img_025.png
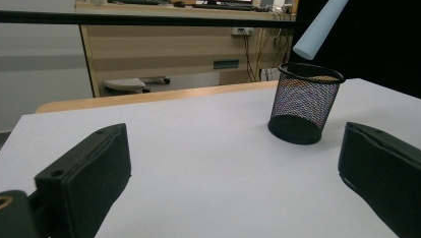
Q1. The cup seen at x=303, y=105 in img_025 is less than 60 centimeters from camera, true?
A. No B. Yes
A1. B

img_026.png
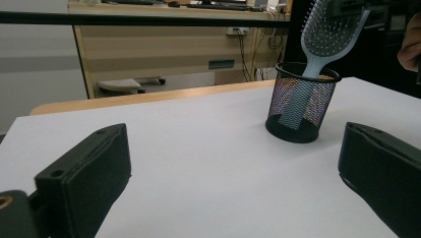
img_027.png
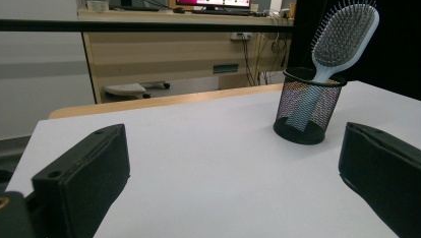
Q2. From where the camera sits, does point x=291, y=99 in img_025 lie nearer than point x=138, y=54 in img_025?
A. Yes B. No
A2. A

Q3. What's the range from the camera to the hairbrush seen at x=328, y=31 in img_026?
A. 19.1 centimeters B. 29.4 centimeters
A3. B

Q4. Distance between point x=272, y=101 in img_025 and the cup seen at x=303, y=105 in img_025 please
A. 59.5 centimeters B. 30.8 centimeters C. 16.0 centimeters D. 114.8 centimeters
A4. C

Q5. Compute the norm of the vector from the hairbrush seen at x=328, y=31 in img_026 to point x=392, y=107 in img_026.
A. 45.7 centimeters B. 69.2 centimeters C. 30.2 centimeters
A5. C

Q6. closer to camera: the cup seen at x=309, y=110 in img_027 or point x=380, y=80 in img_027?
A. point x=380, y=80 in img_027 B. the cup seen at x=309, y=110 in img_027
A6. B

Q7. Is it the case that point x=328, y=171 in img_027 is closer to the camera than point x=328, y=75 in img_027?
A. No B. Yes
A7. B

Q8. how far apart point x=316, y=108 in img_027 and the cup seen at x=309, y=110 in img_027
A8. 1.0 centimeters

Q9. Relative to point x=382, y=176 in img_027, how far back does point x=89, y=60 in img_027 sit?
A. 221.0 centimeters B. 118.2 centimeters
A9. B

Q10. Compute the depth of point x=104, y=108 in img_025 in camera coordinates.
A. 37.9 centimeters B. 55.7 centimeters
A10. A

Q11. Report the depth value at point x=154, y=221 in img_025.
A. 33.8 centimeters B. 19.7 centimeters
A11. B

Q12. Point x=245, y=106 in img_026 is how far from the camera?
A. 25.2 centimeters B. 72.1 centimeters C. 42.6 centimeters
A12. C

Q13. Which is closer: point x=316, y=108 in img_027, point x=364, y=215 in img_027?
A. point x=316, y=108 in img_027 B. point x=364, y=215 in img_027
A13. B

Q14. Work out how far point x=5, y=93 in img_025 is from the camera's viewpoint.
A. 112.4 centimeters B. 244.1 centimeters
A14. A

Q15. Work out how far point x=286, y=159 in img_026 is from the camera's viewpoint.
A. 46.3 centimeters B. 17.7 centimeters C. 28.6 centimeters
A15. C

